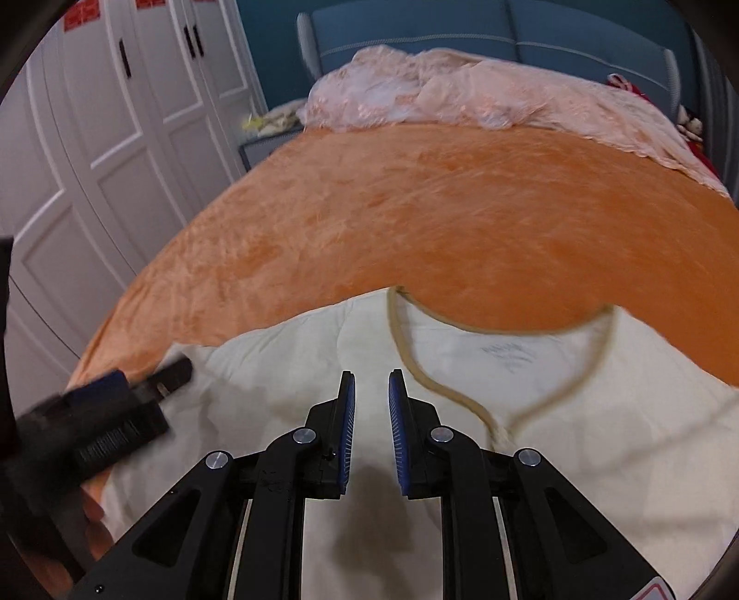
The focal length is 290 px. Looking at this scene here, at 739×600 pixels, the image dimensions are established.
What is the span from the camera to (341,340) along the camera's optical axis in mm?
189

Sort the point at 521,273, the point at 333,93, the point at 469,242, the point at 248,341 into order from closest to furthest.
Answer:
1. the point at 248,341
2. the point at 521,273
3. the point at 469,242
4. the point at 333,93

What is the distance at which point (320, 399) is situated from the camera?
0.164 metres

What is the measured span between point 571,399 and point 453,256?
0.182 m

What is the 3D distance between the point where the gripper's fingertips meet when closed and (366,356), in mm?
51

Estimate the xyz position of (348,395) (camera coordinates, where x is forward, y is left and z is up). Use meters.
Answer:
(0.102, 0.008, -0.032)

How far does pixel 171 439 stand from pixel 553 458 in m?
0.235

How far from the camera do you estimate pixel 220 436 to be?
0.147m

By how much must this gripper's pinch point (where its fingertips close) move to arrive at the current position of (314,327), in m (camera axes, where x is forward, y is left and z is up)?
(0.070, 0.040, 0.023)

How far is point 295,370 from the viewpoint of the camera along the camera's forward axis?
18.0 cm

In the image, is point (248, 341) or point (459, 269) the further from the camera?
point (459, 269)

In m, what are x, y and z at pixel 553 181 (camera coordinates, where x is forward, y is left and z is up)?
(0.365, -0.303, 0.211)

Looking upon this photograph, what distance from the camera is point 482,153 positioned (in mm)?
480

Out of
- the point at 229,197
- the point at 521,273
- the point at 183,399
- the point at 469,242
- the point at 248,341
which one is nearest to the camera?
the point at 183,399

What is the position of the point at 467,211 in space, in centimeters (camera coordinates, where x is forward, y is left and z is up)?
(33.1, -12.3, 12.3)

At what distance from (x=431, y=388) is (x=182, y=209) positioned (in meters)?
1.306

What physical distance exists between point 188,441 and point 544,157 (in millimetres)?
685

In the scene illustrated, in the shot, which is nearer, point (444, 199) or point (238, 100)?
point (444, 199)

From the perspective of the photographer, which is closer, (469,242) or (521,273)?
(521,273)

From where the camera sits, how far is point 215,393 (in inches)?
6.75

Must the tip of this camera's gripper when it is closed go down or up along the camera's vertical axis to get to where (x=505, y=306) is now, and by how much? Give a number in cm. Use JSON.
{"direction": "up", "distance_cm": 3.9}

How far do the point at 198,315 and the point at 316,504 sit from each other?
0.830 feet

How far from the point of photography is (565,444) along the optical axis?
119 mm

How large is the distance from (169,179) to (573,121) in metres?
1.516

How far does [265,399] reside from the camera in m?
0.168

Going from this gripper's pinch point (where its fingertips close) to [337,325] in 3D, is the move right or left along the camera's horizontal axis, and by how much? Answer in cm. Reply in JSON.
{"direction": "left", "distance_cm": 2.3}

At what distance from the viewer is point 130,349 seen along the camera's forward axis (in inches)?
10.57
